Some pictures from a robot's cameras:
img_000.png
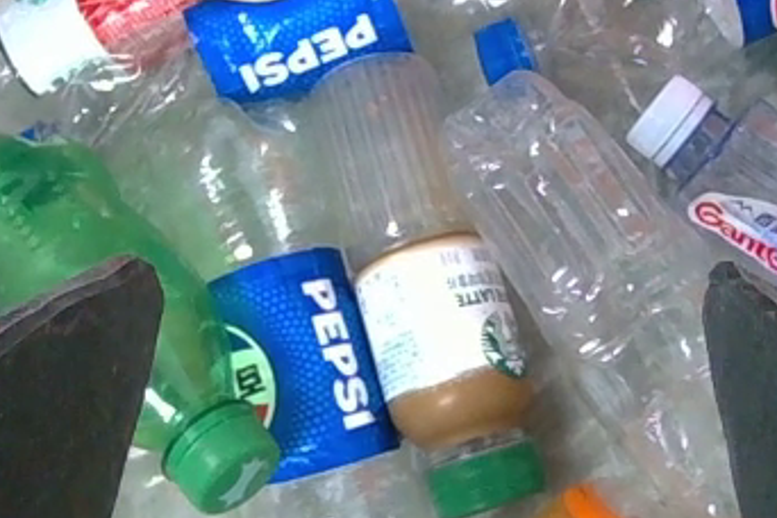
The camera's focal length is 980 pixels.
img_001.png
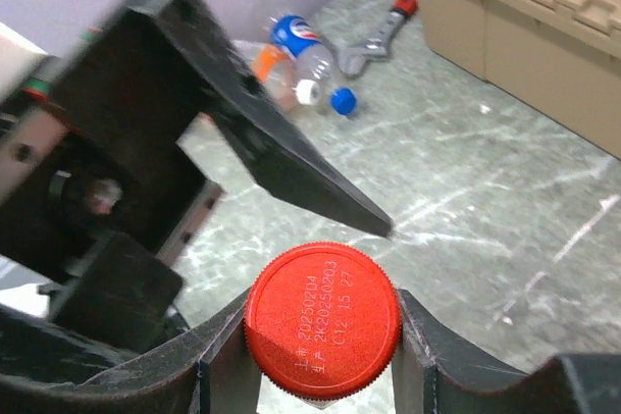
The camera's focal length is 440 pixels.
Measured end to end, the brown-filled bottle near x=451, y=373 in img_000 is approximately 168 mm.
